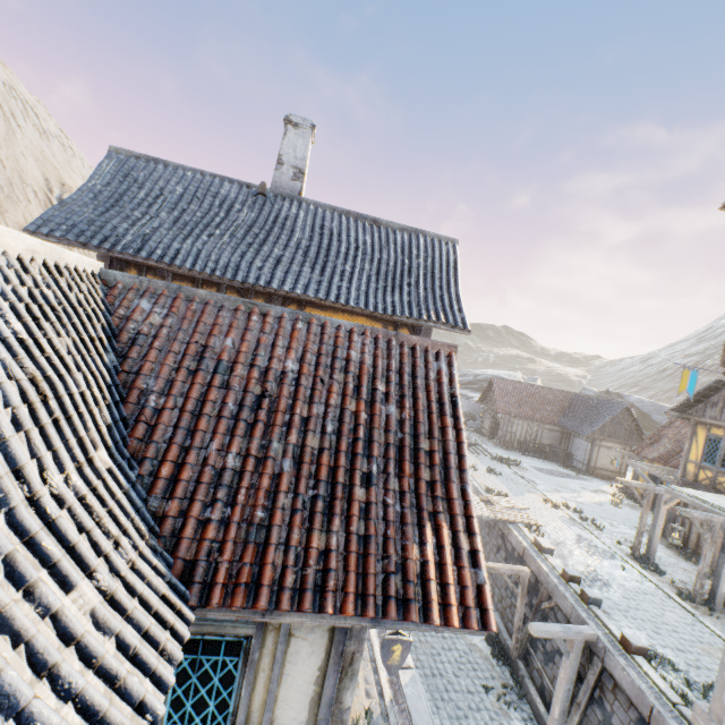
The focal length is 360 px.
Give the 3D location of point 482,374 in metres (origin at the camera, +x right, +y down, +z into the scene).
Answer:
(17.81, 1.77, 54.03)

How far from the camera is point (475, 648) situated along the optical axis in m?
12.5

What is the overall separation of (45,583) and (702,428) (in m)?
22.9

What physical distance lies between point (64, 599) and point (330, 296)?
7091 mm

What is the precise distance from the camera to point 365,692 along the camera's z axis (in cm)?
649

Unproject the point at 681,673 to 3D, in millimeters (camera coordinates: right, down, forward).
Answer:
(7567, 7379, 8602)

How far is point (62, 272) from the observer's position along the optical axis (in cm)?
428

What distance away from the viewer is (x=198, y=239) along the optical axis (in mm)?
8727

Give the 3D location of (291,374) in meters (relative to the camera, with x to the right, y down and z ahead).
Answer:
(-0.99, 0.17, 5.05)

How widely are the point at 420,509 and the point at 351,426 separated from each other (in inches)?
52.8

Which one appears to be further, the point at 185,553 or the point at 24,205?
the point at 24,205

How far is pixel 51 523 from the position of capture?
2.59 m

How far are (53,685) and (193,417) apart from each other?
2665 mm

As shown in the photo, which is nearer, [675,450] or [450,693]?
[450,693]

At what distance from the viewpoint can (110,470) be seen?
138 inches

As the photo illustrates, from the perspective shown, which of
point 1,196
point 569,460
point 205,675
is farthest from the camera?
point 1,196

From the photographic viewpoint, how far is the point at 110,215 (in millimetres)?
8398

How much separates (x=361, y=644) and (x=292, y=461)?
221cm

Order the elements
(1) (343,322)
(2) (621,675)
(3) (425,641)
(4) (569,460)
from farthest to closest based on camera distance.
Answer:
(4) (569,460)
(3) (425,641)
(2) (621,675)
(1) (343,322)

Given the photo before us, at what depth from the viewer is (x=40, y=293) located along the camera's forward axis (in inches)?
148

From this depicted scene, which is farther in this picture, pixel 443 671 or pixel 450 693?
pixel 443 671

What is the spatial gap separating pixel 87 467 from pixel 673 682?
41.0ft

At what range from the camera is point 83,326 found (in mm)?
4164
